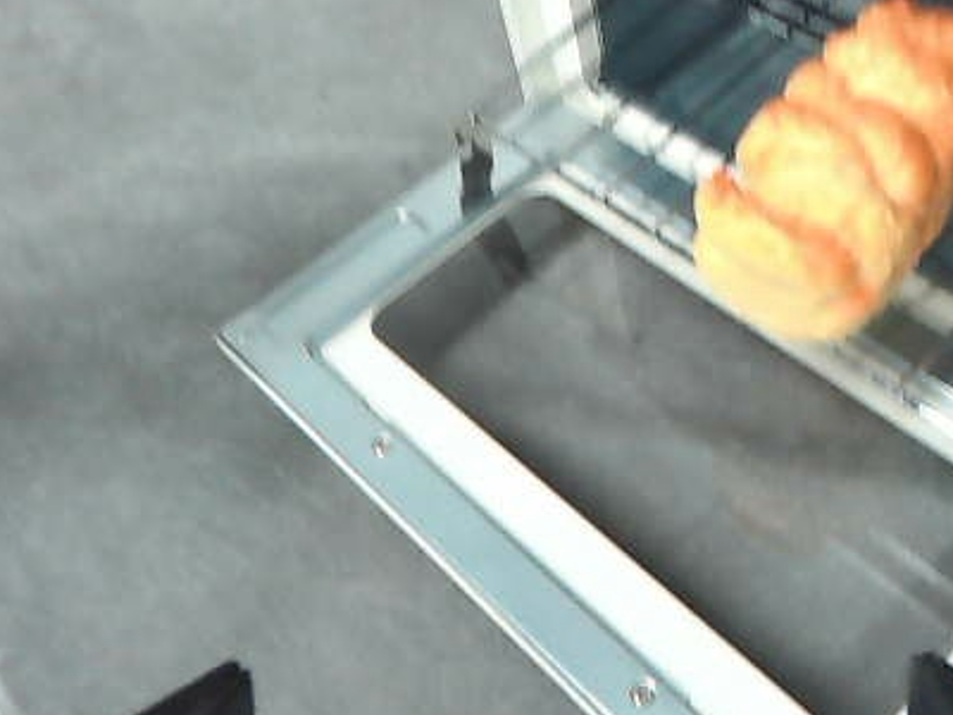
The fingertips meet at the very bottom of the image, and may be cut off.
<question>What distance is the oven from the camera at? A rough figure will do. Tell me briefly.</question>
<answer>Depth: 0.36 m.</answer>
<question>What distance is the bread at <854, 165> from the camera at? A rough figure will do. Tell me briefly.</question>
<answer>Depth: 0.28 m.</answer>
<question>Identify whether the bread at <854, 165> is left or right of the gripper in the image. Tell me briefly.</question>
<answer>Confirmed: right.</answer>
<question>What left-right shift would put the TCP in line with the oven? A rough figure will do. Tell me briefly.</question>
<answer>From here, 0.05 m to the right.</answer>
